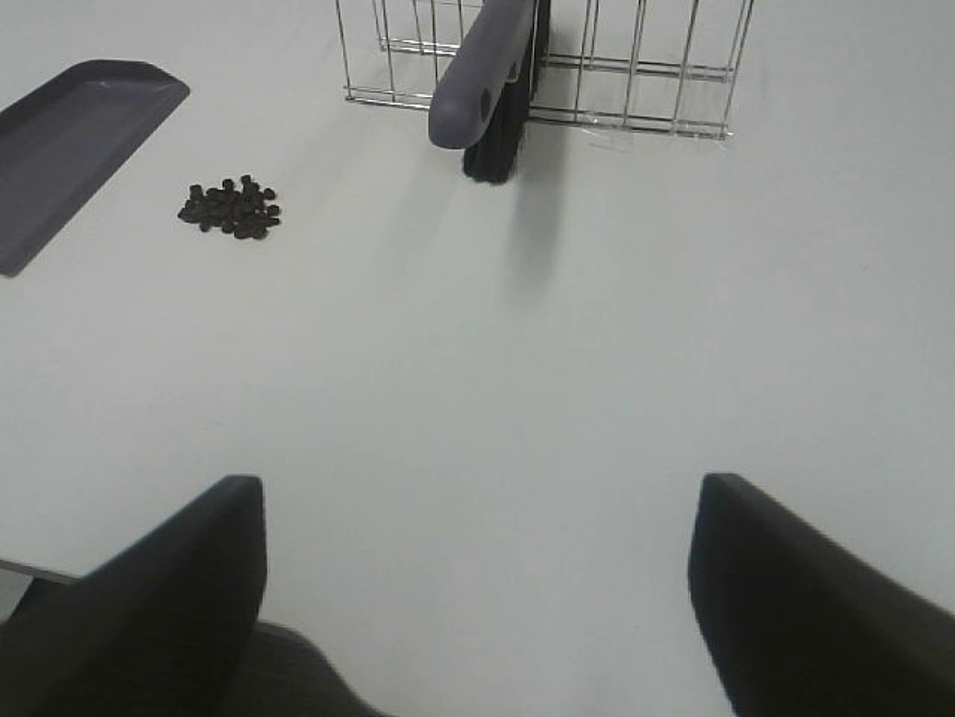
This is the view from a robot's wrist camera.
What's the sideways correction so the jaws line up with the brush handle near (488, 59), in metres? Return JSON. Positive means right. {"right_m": 0.012}
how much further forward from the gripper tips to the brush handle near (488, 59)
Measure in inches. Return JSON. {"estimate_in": 11.9}
